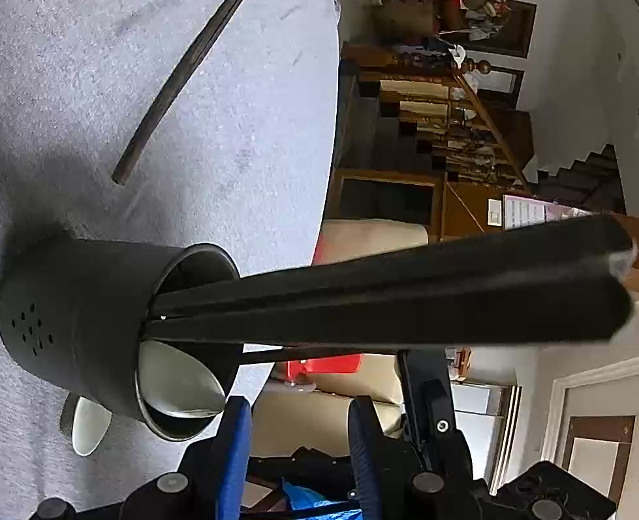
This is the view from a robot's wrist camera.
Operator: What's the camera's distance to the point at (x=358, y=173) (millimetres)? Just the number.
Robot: 2420
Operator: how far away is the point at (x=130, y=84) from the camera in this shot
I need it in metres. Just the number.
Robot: 0.189
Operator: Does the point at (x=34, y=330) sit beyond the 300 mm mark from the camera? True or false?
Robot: false
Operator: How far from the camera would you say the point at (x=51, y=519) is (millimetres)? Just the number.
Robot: 52
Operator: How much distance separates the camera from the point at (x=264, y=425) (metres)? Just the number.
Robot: 1.704
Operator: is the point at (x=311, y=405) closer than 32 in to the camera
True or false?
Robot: false
